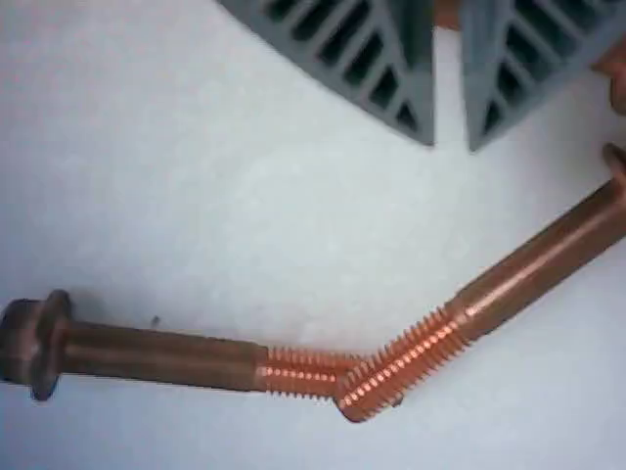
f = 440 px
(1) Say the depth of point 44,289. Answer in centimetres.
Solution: I'd estimate 16.8 cm.
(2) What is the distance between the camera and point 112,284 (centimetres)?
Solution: I'd say 16.9 cm.
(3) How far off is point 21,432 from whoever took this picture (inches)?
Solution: About 6.0 in from the camera.
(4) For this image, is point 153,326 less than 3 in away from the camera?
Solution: no
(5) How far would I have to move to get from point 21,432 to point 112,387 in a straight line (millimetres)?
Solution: Best guess: 33 mm.
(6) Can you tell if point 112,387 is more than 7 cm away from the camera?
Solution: yes
